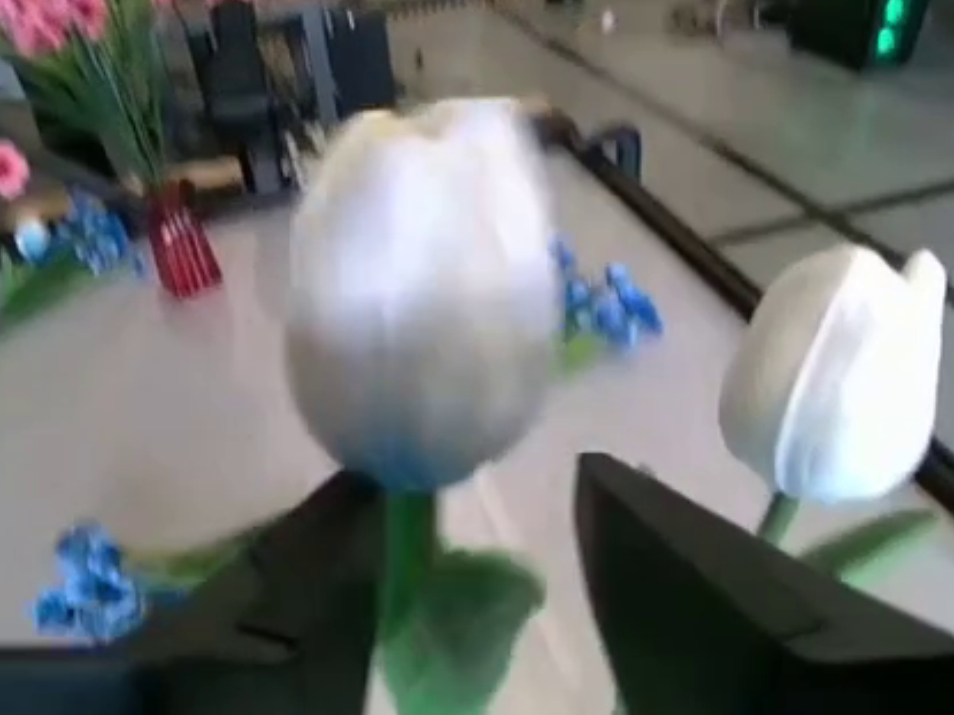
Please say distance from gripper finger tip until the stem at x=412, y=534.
1.0 centimetres

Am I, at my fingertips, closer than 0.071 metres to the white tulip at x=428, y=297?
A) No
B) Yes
B

